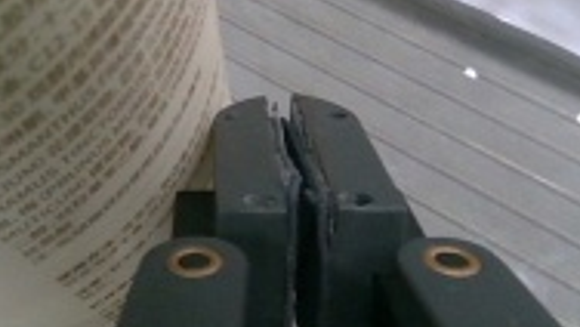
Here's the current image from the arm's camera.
Query: Estimate how far from the lens the point at (316, 32) is. Round it. Don't use digits.
Result: seven inches
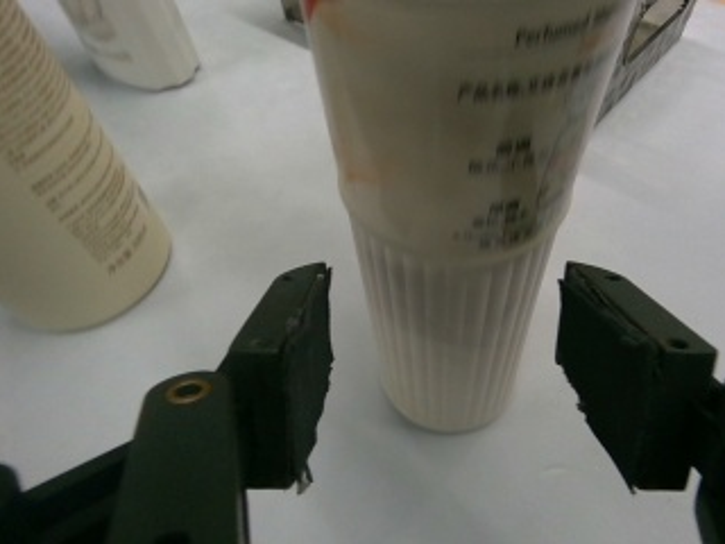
Query: Estimate how far from the lens the point at (696, 411) is. Round it. Don't use digits.
Result: three inches
